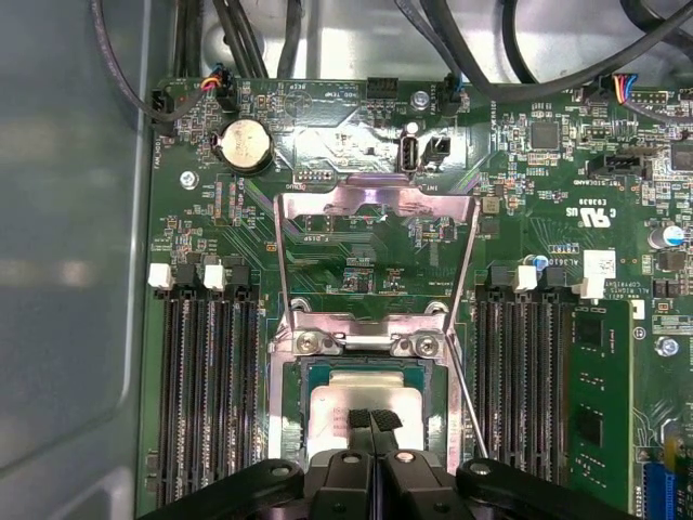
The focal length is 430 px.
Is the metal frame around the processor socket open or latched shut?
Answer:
The frame is open, with its hinged part swung up away from the processor.
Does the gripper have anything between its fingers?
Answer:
No object can be seen between its fingers, whose dark textured tips are close together over the silvery processor.
40 cm: is point (561, 430) farther than that from the camera? Return a boolean.
Answer:
false
how far is the coin battery seen at (244, 144) from the point seen at (374, 200) in real life
I need it in centimetres.
Answer:
approximately 5.7 cm
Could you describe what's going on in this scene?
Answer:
A green circuit board sits inside a grey metal case, with dark cables running along the top. A black gripper reaches in from the bottom toward a silvery processor, and banks of long memory slots stand on both sides.
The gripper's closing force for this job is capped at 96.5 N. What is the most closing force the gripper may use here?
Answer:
96.5 N
